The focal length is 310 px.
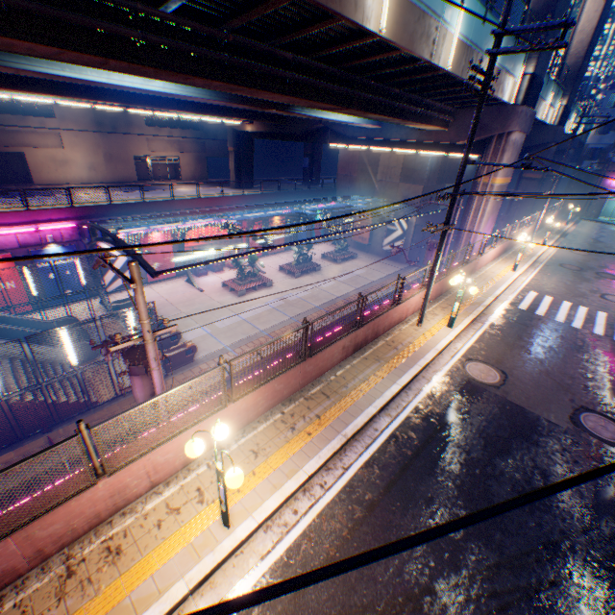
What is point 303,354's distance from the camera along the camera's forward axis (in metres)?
8.27

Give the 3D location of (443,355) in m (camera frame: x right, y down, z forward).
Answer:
(5.02, 1.75, 11.34)

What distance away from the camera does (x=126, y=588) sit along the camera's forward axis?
15.8ft

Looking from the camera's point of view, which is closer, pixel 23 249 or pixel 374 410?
pixel 374 410

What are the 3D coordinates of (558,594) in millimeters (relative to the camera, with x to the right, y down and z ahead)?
(4338, 4952, 5309)

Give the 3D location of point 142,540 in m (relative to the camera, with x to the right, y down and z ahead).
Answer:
(-2.90, 4.10, 5.41)

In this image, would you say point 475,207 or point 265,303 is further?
point 265,303

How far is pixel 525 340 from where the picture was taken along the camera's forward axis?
12.7 meters

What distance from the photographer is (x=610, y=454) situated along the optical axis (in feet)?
26.2

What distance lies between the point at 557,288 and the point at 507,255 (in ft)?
18.3

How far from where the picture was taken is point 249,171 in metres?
41.4

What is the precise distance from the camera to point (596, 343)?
12.9 meters

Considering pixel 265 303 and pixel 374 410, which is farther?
pixel 265 303

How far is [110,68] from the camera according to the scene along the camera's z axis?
8.78 m

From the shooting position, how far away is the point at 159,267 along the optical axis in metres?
28.0

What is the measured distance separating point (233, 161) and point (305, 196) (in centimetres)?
1104

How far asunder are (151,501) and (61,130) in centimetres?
4534

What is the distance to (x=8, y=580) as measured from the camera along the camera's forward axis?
15.4 ft

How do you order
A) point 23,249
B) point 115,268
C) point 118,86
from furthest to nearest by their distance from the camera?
point 23,249 → point 118,86 → point 115,268

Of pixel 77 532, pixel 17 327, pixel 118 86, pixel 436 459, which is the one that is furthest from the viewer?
pixel 17 327

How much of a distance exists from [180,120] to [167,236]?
89.1ft

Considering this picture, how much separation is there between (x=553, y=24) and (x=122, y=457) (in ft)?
44.8

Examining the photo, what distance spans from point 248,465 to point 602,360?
13.6 meters
